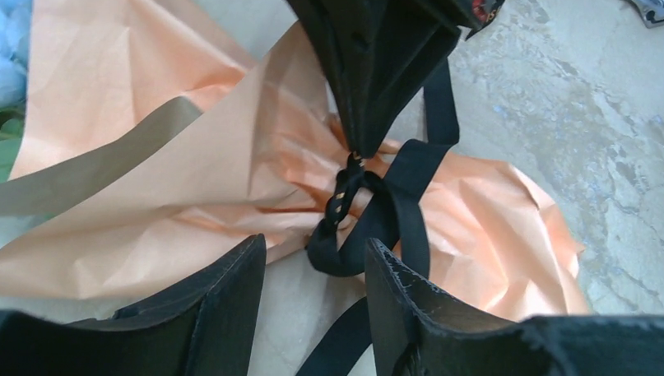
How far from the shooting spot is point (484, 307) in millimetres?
203

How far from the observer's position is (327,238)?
184 mm

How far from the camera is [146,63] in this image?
0.679 feet

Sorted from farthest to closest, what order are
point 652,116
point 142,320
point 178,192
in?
point 652,116 > point 178,192 > point 142,320

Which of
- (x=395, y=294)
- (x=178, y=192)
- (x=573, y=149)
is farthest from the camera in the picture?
(x=573, y=149)

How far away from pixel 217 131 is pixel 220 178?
19 millimetres

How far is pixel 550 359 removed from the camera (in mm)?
31

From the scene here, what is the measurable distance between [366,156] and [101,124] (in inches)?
6.14

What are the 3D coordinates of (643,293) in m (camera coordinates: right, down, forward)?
(0.223, 0.076, 0.252)

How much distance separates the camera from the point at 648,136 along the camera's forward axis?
314mm

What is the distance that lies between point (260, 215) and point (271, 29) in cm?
22.3

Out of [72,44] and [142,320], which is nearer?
[142,320]

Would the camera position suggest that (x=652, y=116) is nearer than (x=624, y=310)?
No

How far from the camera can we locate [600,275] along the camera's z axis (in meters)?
0.255

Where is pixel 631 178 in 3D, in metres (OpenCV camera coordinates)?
(0.250, -0.008, 0.293)

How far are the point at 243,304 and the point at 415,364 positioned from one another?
0.059m

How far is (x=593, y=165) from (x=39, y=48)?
15.61 inches

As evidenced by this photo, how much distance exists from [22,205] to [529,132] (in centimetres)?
34.8

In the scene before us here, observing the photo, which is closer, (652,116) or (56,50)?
(56,50)

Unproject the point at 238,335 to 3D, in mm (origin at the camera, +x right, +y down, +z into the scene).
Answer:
(-26, 41, 99)

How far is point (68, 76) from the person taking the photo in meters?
0.197

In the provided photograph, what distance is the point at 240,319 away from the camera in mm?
101

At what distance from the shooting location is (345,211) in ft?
0.619
